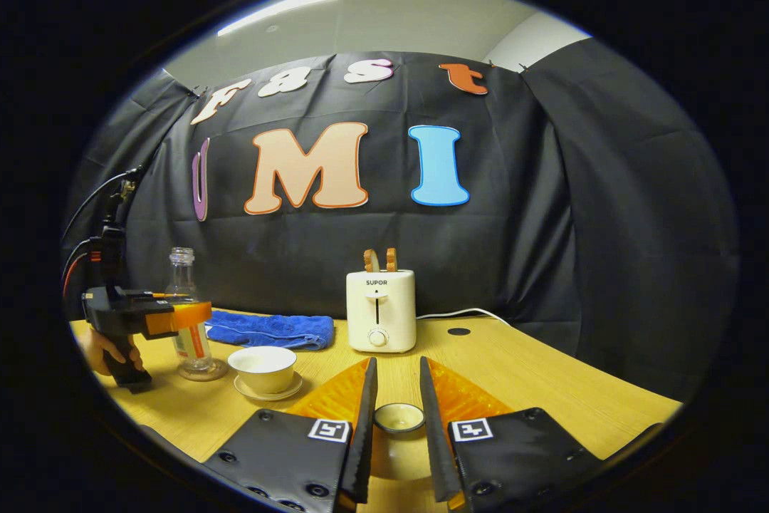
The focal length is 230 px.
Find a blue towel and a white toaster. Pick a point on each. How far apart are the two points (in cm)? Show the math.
Blue towel: at (295, 332), depth ≈ 41.1 cm
White toaster: at (380, 289), depth ≈ 37.7 cm
Gap across the image ≈ 21.6 cm
Depth gap = 41.1 − 37.7 = 3.4 cm
Straight-line distance = √(gap across the image² + depth gap²) = √(21.6² + 3.4²) = 21.9 cm
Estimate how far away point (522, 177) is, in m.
0.58
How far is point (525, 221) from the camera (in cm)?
58.7
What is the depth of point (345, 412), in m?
0.08
